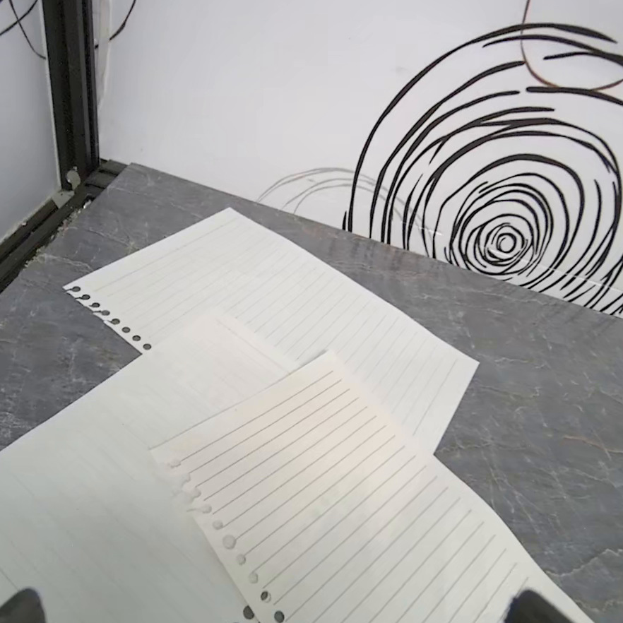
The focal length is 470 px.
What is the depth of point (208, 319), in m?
0.328
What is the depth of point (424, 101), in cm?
42.4
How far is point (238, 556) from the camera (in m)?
0.224
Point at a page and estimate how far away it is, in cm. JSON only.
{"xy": [228, 265], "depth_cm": 37.5}
